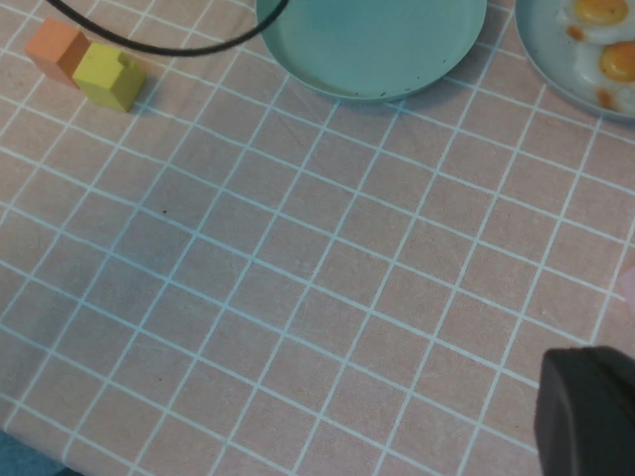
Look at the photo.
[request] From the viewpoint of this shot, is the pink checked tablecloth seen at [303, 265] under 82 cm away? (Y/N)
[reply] Y
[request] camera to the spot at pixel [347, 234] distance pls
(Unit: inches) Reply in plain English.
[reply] The depth of the spot at pixel [347, 234] is 17.4 in.
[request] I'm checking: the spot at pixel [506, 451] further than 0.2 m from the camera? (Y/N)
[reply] Y
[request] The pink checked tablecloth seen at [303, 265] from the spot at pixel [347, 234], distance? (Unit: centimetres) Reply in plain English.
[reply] The direct distance between the pink checked tablecloth seen at [303, 265] and the spot at pixel [347, 234] works out to 4.0 cm.
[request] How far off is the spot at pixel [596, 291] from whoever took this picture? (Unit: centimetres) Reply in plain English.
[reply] Looking through the camera, the spot at pixel [596, 291] is about 40.8 cm away.
